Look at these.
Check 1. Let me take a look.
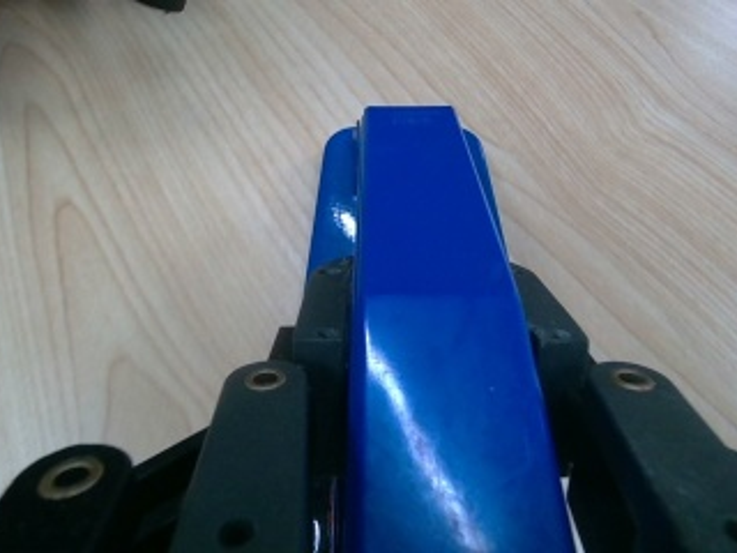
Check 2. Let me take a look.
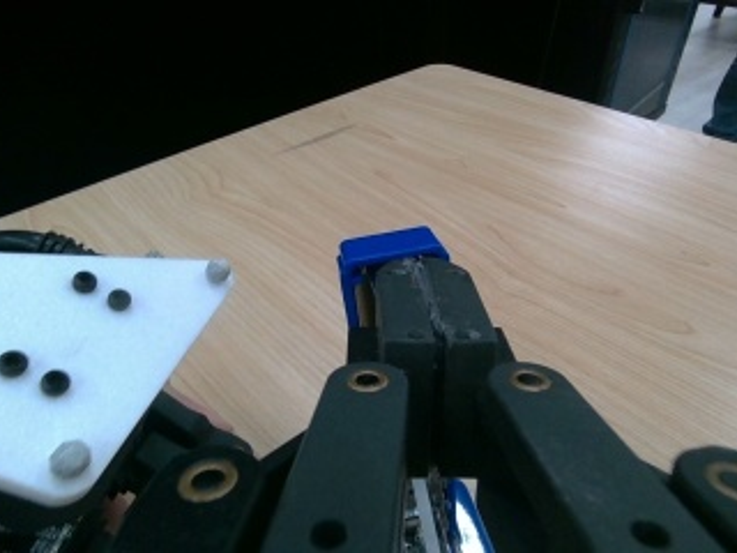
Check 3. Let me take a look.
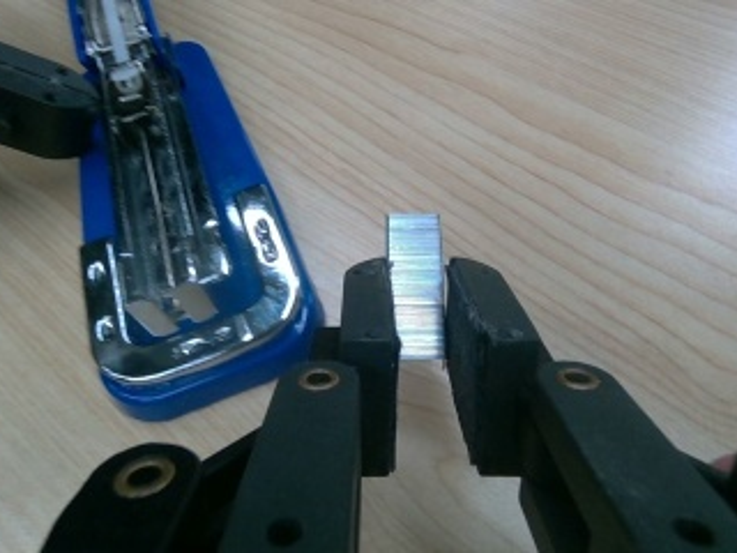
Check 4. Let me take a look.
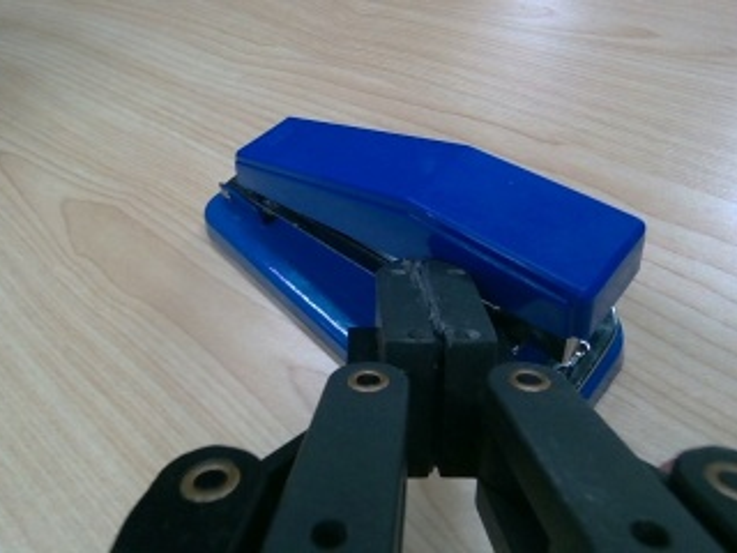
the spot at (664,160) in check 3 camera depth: 16.0 cm
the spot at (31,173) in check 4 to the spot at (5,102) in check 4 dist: 7.3 cm
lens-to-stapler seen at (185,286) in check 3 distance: 10.5 cm
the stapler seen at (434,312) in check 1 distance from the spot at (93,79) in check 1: 17.3 cm
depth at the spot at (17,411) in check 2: 7.8 cm
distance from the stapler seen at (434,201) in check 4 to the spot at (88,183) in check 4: 17.1 cm
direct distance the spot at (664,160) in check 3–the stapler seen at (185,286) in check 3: 15.1 cm
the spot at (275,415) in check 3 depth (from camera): 6.4 cm
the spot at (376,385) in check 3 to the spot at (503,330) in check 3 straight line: 2.1 cm
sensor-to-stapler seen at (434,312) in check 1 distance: 7.8 cm
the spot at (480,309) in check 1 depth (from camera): 7.8 cm
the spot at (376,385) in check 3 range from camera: 7.6 cm
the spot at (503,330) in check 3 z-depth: 7.5 cm
